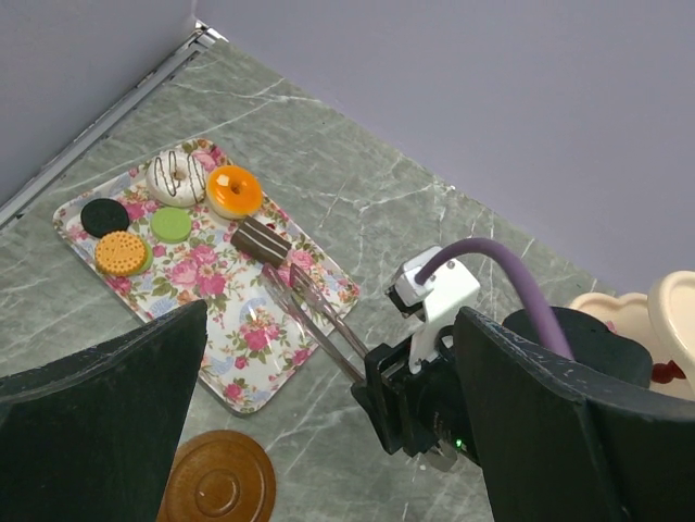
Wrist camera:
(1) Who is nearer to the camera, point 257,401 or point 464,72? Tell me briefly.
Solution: From the camera's viewpoint, the closer of point 257,401 and point 464,72 is point 257,401.
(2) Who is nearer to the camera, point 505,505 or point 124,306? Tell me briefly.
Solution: From the camera's viewpoint, the closer of point 505,505 and point 124,306 is point 505,505.
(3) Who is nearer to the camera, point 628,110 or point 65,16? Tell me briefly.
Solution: From the camera's viewpoint, the closer of point 628,110 and point 65,16 is point 65,16.
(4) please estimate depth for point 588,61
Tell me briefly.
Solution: Point 588,61 is at a depth of 53.0 centimetres.
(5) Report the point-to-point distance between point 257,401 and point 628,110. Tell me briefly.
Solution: A straight line from point 257,401 to point 628,110 would be 59.2 centimetres long.
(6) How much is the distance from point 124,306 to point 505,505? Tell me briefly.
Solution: The segment joining point 124,306 and point 505,505 has a length of 43.1 centimetres.
